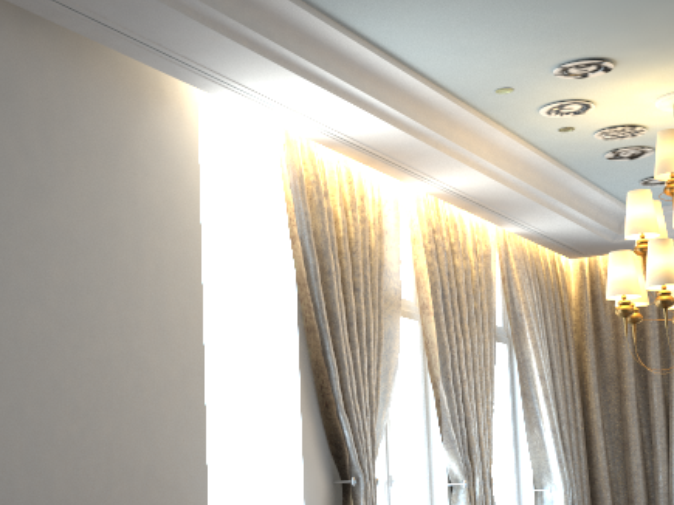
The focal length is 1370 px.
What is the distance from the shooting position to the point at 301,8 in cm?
856

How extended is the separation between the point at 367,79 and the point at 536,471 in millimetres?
6562

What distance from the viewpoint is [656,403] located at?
51.5 feet

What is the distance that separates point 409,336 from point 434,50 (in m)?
4.29

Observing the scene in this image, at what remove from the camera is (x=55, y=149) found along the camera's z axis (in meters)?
8.15

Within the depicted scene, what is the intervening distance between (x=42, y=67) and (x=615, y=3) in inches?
142

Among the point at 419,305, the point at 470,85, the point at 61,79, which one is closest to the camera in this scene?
the point at 61,79

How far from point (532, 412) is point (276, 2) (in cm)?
767

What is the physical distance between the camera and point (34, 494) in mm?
7575

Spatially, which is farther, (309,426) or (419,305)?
(419,305)

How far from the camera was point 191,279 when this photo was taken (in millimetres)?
9351

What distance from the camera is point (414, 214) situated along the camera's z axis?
12711 millimetres

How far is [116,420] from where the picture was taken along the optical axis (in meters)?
8.37

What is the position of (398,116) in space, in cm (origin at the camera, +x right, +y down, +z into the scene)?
(45, -101, 1046)

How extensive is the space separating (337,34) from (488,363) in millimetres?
5400

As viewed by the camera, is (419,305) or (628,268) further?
(419,305)

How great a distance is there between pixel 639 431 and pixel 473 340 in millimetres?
3310

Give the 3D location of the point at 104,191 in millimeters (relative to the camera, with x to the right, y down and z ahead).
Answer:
(-1458, -387, 8556)

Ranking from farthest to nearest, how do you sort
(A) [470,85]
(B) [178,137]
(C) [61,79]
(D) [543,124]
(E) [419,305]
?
(E) [419,305]
(D) [543,124]
(A) [470,85]
(B) [178,137]
(C) [61,79]

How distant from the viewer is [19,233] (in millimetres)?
7746

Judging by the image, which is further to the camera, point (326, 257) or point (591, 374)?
point (591, 374)

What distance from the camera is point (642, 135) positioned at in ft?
39.9

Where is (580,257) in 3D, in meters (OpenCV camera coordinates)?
(2.78, 0.07, 16.37)
